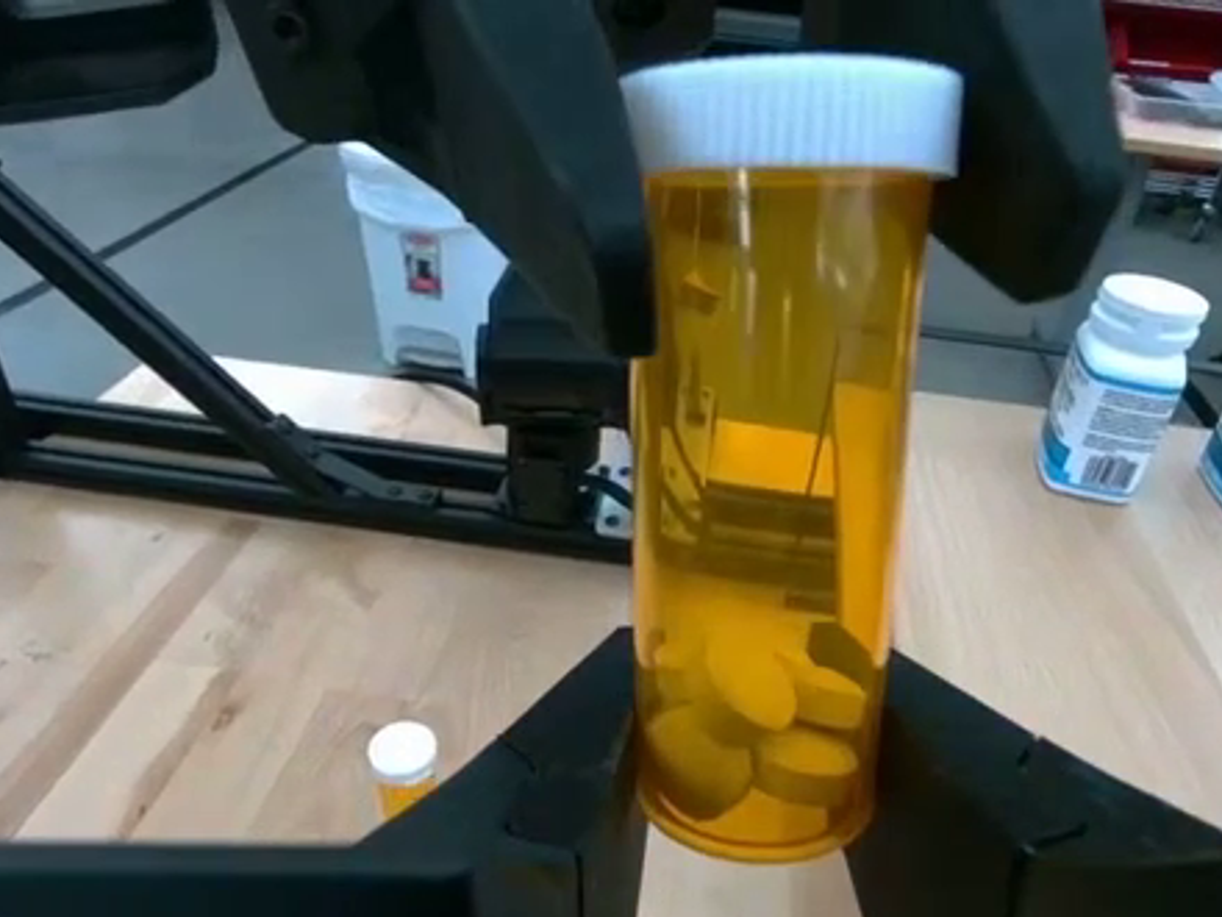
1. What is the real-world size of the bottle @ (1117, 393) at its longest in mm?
around 88 millimeters
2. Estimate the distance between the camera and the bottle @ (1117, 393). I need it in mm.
I'd estimate 344 millimeters.
